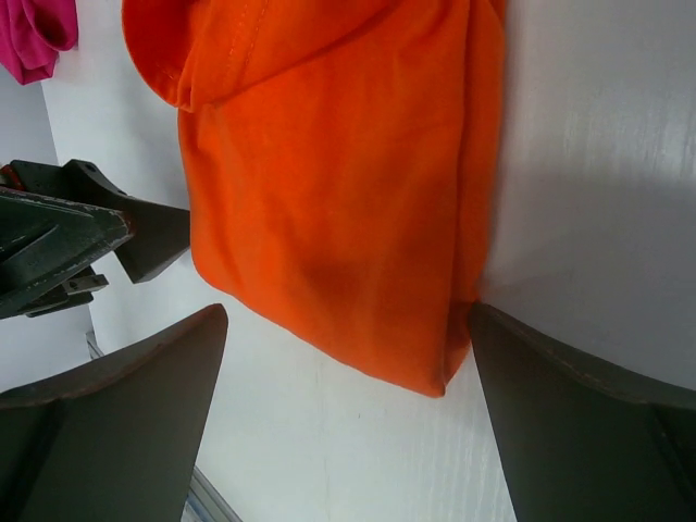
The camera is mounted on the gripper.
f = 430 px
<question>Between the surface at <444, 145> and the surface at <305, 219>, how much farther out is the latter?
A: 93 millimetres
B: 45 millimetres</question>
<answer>B</answer>
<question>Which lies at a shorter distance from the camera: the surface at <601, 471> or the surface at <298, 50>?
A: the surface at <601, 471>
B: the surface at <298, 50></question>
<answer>A</answer>
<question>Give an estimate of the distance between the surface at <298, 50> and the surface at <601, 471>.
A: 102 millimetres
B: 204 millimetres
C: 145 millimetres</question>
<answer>C</answer>
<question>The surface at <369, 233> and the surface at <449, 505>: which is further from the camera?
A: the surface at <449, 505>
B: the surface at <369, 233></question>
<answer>A</answer>
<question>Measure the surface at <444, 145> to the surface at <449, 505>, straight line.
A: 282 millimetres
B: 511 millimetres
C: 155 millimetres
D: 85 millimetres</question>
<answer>C</answer>
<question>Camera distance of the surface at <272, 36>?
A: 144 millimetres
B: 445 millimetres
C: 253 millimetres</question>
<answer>A</answer>
